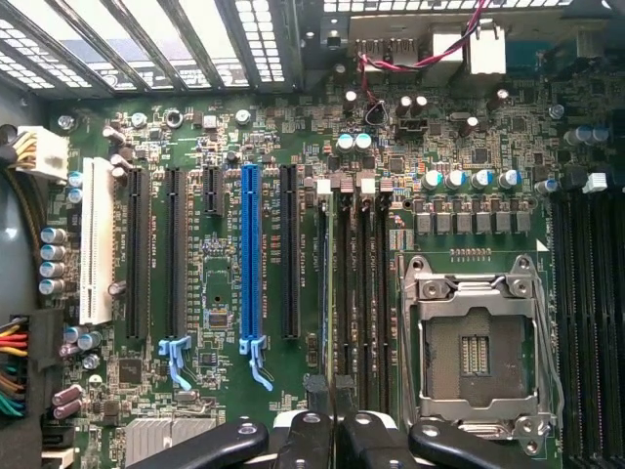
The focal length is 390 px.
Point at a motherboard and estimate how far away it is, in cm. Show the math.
Location: (261, 244)
Edges: (62, 273), (554, 271)
Size in the image = √((554 − 62)² + (273 − 271)²) = 492 px
Real size ≈ 26.6 cm
Distance from the camera = focal length × real size / size in the image = 390 × 26.6 / 492 = 21.1 cm
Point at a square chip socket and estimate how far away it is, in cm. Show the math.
Location: (480, 326)
Edges: (402, 355), (547, 355)
Size in the image = 547 − 402 = 145 px
Real size ≈ 7.5 cm
Distance from the camera = focal length × real size / size in the image = 390 × 7.5 / 145 = 20.2 cm
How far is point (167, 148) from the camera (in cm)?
21.3
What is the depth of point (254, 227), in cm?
20.1
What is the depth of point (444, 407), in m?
0.195
